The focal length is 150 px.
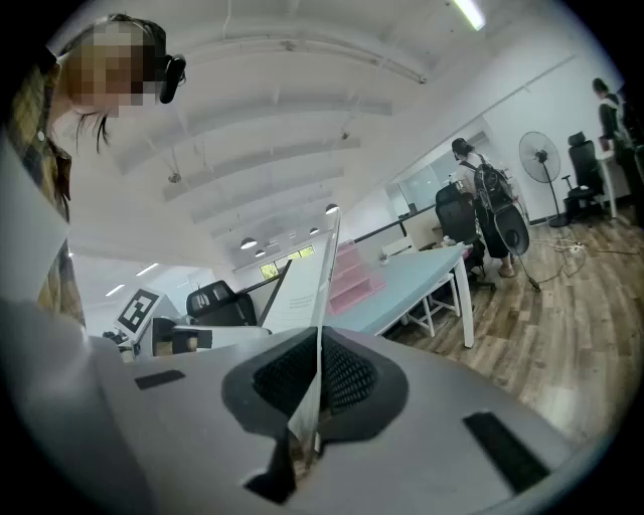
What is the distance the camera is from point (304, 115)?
2.334m

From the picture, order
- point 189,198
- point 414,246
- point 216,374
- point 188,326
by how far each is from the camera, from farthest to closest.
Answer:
1. point 189,198
2. point 414,246
3. point 188,326
4. point 216,374

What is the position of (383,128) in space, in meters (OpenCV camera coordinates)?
(1.588, -3.259, 3.126)

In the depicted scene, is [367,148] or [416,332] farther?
[367,148]

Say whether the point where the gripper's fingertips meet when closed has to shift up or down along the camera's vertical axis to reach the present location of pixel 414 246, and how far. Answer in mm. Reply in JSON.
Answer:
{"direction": "up", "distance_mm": 122}

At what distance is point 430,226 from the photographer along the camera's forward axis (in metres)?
1.749

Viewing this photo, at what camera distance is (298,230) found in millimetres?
6785

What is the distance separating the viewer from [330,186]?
521.7cm

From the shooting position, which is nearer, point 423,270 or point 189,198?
point 423,270

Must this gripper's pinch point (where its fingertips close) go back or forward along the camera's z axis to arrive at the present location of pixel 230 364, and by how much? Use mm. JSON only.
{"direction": "back", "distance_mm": 52}

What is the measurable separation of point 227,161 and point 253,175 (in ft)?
2.699

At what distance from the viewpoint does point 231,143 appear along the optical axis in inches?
89.66

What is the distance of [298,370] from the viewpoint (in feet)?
0.260

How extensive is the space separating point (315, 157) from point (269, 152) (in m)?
1.320

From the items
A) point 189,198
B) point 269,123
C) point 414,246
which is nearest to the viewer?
point 414,246

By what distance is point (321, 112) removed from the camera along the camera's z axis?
2.381m

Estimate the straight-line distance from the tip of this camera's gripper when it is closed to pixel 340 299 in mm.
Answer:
618

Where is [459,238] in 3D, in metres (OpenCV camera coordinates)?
(1.419, -0.149, 1.260)

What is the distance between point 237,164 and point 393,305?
13.077ft

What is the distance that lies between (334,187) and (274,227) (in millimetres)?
2861

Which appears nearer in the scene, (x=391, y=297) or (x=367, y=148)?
(x=391, y=297)

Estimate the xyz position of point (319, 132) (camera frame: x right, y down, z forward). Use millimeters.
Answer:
(-79, -2847, 3009)

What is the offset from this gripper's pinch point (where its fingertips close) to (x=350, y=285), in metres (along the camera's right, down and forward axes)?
(0.138, 0.097, 0.591)

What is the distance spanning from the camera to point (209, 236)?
167.21 inches

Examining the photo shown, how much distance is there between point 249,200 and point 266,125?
2.433 metres

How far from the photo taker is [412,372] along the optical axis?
1.93 inches

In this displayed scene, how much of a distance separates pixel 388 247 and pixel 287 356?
61.51 inches
